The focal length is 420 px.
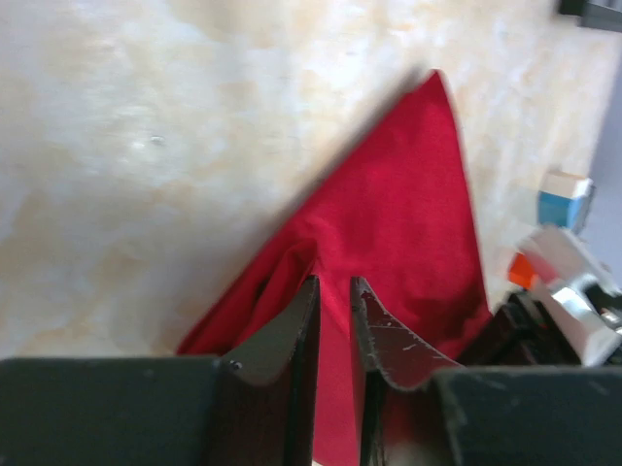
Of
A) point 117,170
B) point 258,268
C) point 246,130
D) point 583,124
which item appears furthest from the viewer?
point 583,124

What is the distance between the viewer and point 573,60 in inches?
14.37

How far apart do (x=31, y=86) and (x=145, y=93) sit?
0.082ft

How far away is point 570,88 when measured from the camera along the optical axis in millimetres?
384

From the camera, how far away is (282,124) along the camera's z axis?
0.478ft

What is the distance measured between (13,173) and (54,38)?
0.031 metres

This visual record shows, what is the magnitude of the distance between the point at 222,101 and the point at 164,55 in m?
0.021

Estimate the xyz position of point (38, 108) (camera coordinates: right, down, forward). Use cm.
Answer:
(-6.0, -2.7, 9.5)

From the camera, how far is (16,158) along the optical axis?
9.5cm

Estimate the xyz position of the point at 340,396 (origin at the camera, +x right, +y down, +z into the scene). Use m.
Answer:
(0.016, 0.085, 0.217)

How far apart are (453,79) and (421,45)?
0.133ft

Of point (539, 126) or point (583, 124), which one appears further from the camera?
point (583, 124)

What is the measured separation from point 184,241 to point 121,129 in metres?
0.039

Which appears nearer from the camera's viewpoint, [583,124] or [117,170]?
[117,170]

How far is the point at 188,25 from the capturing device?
0.111 m

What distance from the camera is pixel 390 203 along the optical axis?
20.1cm

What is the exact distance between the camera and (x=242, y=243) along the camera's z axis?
151mm

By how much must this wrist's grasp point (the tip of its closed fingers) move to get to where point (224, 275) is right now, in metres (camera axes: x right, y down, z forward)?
(-0.039, -0.004, 0.001)

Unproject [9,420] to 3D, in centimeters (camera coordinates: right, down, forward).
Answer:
(-2.2, 1.4, 3.2)

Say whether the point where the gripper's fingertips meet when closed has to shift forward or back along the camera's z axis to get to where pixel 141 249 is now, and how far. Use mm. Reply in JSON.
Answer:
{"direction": "back", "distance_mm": 25}

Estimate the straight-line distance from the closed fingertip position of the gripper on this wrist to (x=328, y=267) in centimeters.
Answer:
3.6

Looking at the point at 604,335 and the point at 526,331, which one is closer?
the point at 604,335

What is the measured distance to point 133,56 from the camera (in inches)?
4.13

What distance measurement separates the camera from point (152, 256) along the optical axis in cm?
12.7

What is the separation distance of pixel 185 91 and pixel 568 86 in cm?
39.3

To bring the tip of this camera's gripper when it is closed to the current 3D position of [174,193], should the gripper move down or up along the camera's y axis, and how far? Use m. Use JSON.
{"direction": "up", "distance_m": 0.031}

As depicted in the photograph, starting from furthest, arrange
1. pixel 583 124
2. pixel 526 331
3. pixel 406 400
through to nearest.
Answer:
pixel 583 124 > pixel 526 331 > pixel 406 400
